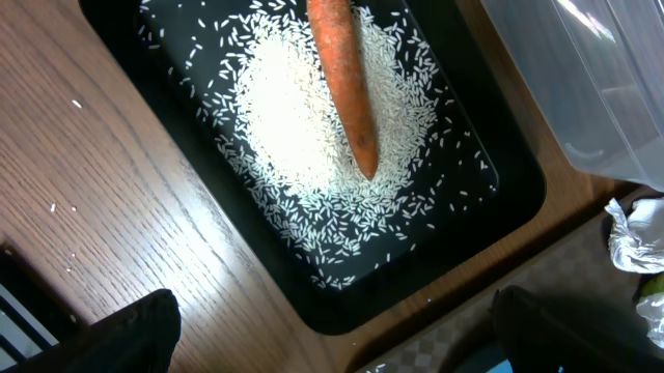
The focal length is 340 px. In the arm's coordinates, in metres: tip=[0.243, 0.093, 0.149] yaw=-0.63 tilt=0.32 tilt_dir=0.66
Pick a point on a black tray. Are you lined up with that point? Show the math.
Black tray: at (335, 311)
Going straight down, the gripper lands at: (313, 201)
Gap right in the image: about 0.016 m
Gap up in the image: about -0.081 m
Image right, in the arm's axes = (cos(yaw), sin(yaw)) = (cos(-0.63), sin(-0.63)) = (0.808, -0.589)
Image up, in the arm's axes = (-sin(yaw), cos(yaw)) = (0.589, 0.808)
Move = gap right * image right + gap up * image up = 0.016 * (0.808, -0.589) + (-0.081) * (0.589, 0.808) = (-0.035, -0.075) m
Target = tip + move = (0.243, 0.093) + (-0.035, -0.075) = (0.208, 0.018) m
Length of the move = sqrt((-0.035)^2 + (-0.075)^2) = 0.083 m
Lined up (within 0.02 m)? 0.083 >= 0.02, so no
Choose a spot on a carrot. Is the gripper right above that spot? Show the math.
Carrot: at (330, 17)
Going straight down, the gripper lands at: (313, 201)
Gap right in the image: about 0.009 m
Gap up in the image: about 0.120 m
Image right, in the arm's axes = (cos(yaw), sin(yaw)) = (cos(-0.63), sin(-0.63)) = (0.808, -0.589)
Image up, in the arm's axes = (-sin(yaw), cos(yaw)) = (0.589, 0.808)
Move = gap right * image right + gap up * image up = 0.009 * (0.808, -0.589) + 0.120 * (0.589, 0.808) = (0.078, 0.092) m
Target = tip + move = (0.243, 0.093) + (0.078, 0.092) = (0.321, 0.185) m
Length of the move = sqrt(0.078^2 + 0.092^2) = 0.121 m
Lined up (within 0.02 m)? 0.121 >= 0.02, so no
